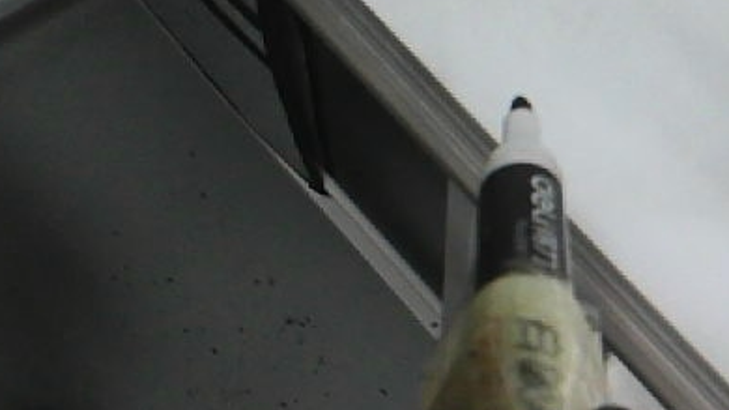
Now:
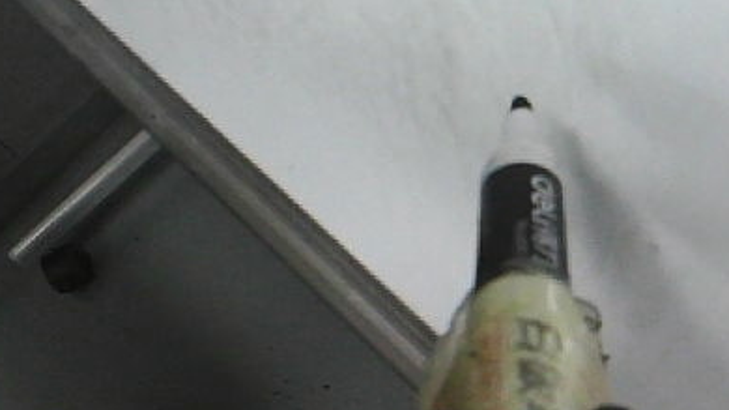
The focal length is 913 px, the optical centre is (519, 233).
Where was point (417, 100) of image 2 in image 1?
out of view
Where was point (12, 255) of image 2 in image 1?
out of view
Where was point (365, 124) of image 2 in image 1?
out of view
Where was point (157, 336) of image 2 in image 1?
out of view
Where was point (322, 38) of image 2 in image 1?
out of view
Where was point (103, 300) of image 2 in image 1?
out of view
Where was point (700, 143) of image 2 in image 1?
out of view
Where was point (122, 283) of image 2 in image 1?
out of view
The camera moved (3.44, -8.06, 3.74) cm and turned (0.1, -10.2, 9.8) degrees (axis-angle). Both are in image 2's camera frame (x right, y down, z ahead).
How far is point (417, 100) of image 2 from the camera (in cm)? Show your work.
In image 1: out of view, so can't triangulate
Estimated depth ≈ 23.4 cm
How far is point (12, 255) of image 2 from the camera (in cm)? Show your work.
In image 1: out of view, so can't triangulate
Estimated depth ≈ 126.9 cm
